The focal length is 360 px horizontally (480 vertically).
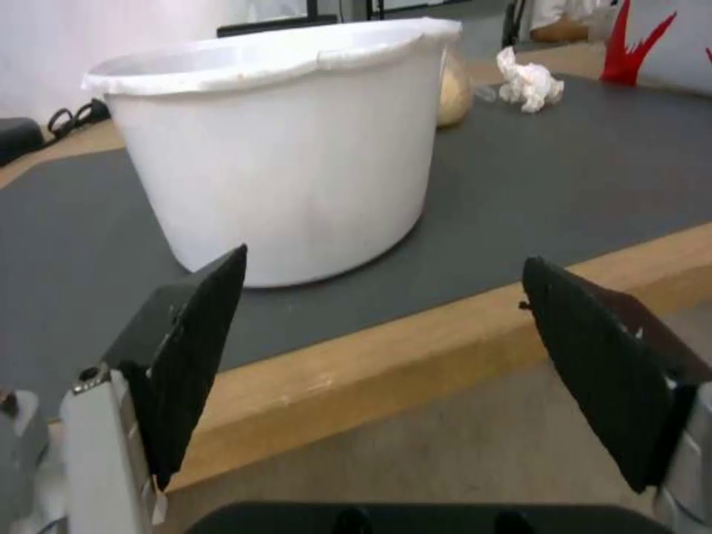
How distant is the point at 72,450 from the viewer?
6.1 centimetres

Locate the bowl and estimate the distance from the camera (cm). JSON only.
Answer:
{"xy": [282, 149], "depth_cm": 16.1}

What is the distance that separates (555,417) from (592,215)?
1029 mm

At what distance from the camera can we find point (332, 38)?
325 mm

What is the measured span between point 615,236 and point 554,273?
15.3cm

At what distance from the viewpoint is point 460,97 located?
1.318 ft

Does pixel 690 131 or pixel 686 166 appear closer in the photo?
pixel 686 166

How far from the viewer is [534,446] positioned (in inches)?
40.51

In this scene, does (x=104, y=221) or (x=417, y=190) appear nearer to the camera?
(x=417, y=190)

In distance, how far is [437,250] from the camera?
0.738ft

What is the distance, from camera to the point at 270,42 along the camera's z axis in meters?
0.327

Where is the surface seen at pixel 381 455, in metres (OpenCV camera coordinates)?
(0.077, 0.406, 1.046)

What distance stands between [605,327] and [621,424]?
17 mm

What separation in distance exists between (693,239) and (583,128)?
19.3cm

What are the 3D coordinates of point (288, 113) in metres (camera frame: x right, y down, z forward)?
(-0.028, -0.050, 0.153)

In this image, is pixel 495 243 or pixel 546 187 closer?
pixel 495 243

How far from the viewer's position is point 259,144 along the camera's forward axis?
6.23 inches

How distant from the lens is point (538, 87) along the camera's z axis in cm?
42.5
